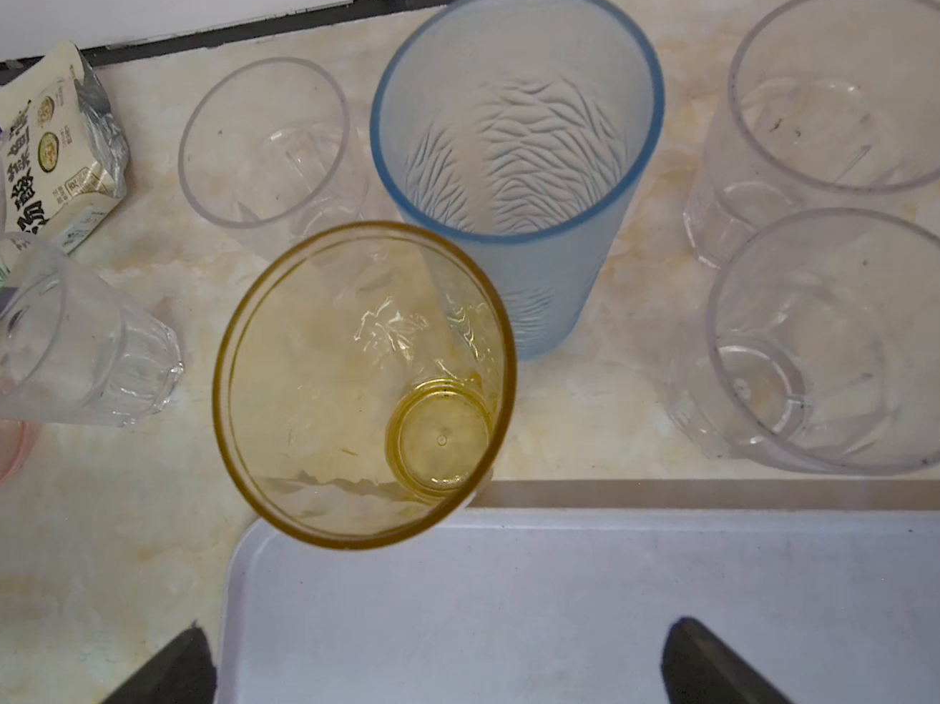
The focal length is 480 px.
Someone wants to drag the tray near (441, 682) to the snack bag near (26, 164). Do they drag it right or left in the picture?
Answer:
left
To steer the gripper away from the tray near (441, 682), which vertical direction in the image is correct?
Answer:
up
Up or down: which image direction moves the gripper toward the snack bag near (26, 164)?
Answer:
up
